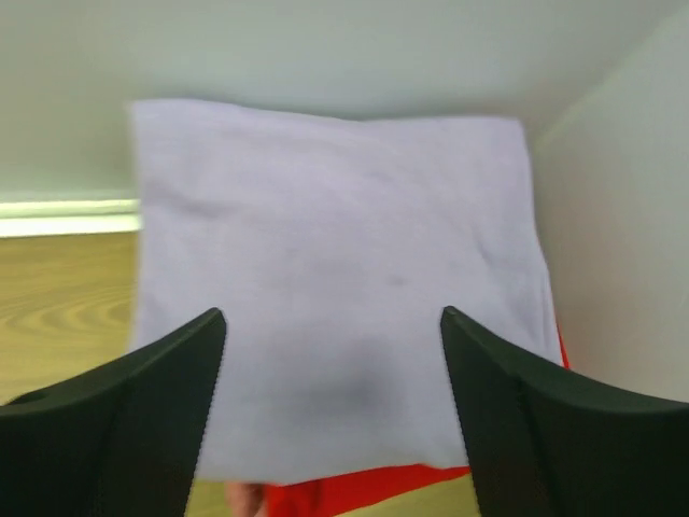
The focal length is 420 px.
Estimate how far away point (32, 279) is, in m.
0.286
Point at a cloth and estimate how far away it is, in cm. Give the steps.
Location: (331, 234)
Endpoints: (138, 292), (549, 290)
Size in pixels = sqrt((549 - 138)^2 + (292 - 290)^2) = 411 px
True size ≈ 23.3 cm
Distance from the camera = focal length * true size / size in pixels = 420 * 23.3 / 411 = 23.8 cm
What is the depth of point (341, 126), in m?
0.246
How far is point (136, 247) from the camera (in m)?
0.308
